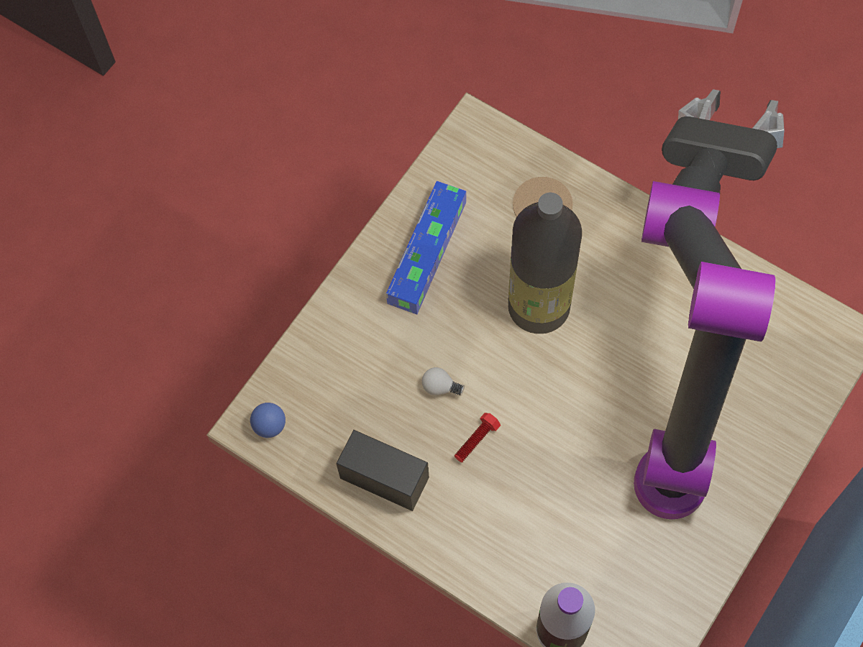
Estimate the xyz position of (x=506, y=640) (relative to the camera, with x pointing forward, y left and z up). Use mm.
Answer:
(2787, -140, -592)

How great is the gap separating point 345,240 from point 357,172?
0.529 ft

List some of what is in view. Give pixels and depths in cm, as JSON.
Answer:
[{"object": "bolt", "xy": [477, 436], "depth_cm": 200.4}, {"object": "box", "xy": [426, 247], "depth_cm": 209.2}]

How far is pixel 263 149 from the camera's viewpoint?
10.508ft

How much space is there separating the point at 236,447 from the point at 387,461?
226 mm

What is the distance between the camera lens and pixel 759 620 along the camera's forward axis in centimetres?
278.6

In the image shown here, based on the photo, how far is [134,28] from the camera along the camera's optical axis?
10.925ft

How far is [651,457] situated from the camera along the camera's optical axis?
1.867 meters

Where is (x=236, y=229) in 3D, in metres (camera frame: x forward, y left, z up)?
(3.130, 0.408, 0.197)

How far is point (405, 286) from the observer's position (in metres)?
2.070

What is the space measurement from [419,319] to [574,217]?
32.0cm

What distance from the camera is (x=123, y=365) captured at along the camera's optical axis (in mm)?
3018

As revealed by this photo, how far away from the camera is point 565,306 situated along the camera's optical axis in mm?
2026

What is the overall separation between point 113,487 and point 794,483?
1.450 metres

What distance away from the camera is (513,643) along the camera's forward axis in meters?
2.784

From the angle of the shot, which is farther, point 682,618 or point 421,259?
point 421,259

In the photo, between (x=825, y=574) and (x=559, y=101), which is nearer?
(x=825, y=574)

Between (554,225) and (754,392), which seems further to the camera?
(754,392)
